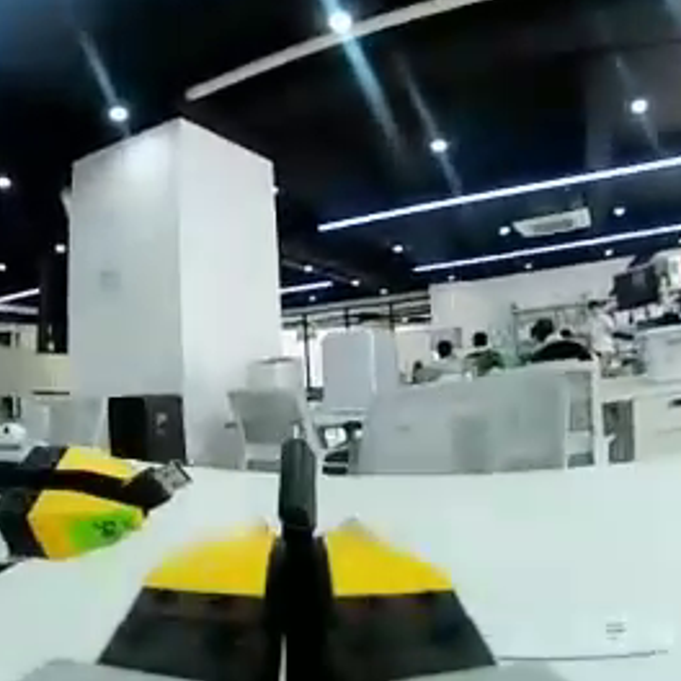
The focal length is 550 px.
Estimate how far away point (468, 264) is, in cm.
510.0
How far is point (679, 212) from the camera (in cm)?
502.4
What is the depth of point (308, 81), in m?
3.54
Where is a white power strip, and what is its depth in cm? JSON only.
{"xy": [576, 635], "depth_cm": 27.5}
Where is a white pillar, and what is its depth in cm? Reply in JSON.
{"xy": [174, 295], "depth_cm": 301.2}
